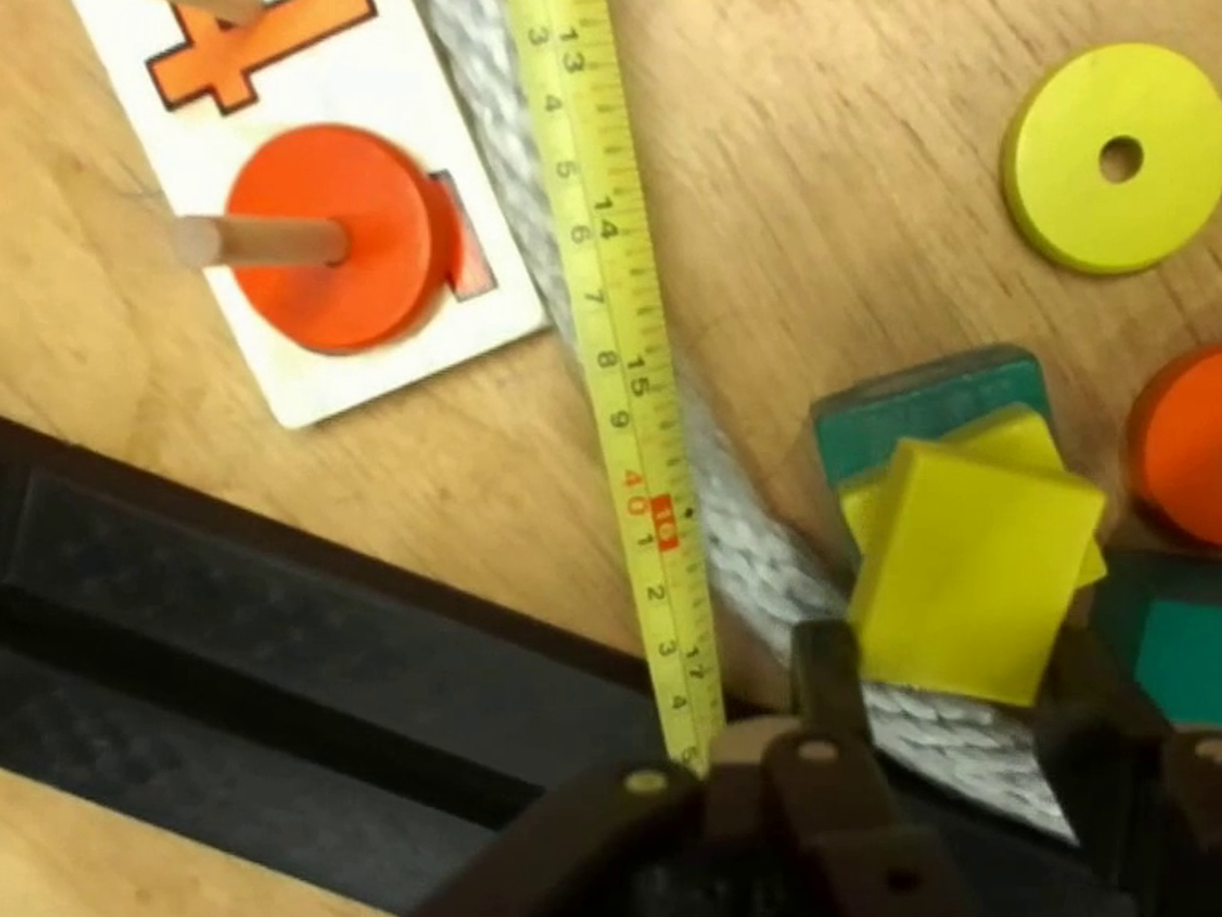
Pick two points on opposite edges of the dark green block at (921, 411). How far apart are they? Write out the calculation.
True span ≈ 3.8 cm
Endpoints: (815, 447), (1042, 371)
Span in pixels = √((1042 - 815)² + (447 - 371)²) = 239 px
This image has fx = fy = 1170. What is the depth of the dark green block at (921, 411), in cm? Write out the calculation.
Depth = focal length · true span / span in pixels = 1170 · 3.8 / 239 = 18.6 cm
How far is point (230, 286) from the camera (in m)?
0.21
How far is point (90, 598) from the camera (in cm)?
22.1
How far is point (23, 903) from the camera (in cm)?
25.7
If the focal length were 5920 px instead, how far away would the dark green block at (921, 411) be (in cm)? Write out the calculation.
Depth = focal length · true span / span in pixels = 5920 · 3.8 / 239 = 94.1 cm
